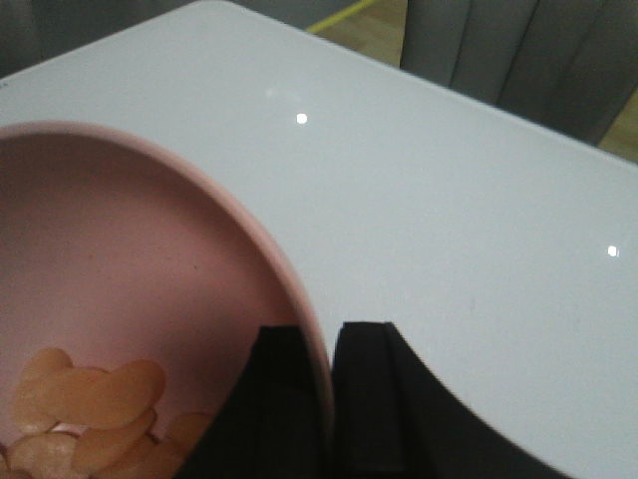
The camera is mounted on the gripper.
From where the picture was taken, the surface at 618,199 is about 53 cm away.
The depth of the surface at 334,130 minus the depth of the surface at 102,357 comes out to 44 cm.
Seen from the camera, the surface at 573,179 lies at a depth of 55 cm.
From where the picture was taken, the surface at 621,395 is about 37 cm away.
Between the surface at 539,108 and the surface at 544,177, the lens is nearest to the surface at 544,177.
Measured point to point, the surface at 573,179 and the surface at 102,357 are 54 cm apart.
